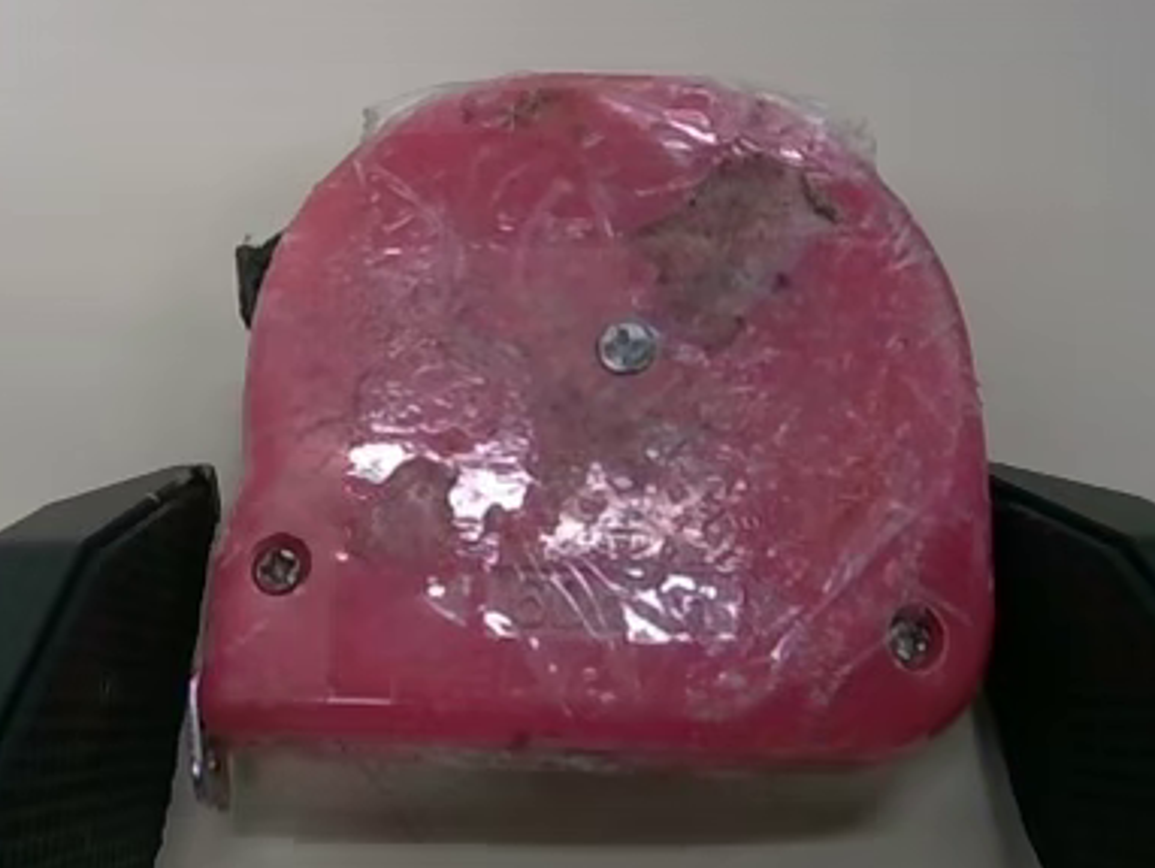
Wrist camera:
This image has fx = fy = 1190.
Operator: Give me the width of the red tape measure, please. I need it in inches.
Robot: 2.1 inches
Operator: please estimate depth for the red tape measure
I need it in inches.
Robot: 3.3 inches
